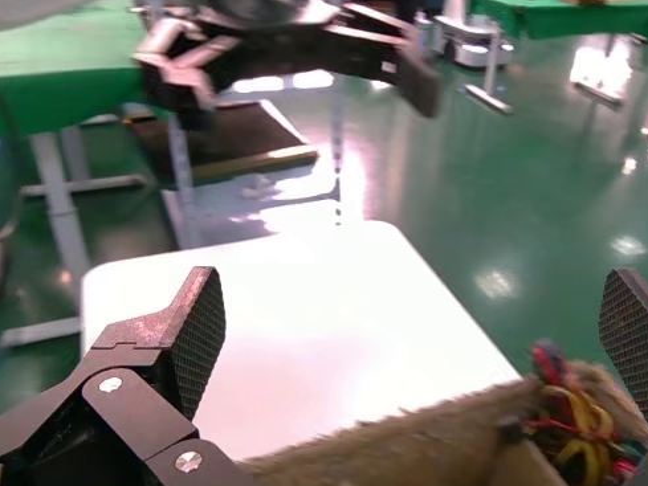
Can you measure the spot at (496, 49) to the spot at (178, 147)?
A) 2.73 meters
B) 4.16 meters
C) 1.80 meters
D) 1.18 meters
A)
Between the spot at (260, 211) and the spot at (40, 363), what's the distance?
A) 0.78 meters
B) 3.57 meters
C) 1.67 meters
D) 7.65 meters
A)
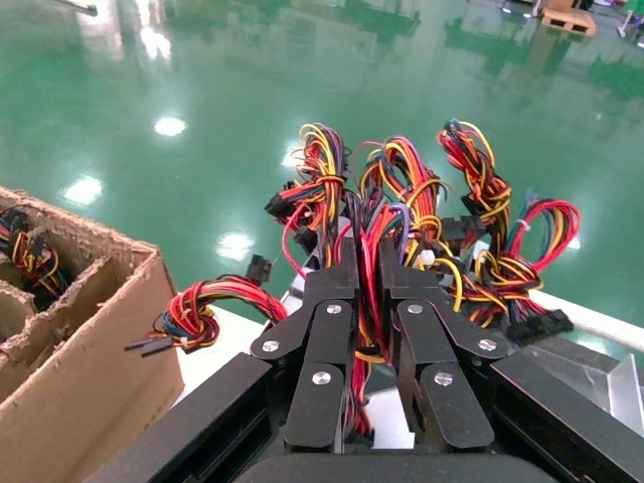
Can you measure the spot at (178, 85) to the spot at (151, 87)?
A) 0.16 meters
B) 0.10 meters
A)
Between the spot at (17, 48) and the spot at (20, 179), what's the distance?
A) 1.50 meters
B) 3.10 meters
A)
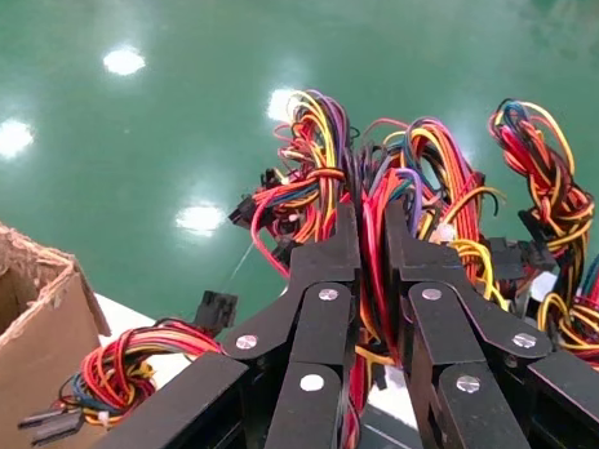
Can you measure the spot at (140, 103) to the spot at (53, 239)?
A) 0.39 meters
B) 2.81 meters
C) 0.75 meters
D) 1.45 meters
C)
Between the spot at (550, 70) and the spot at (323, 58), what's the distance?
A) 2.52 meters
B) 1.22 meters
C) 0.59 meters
B)
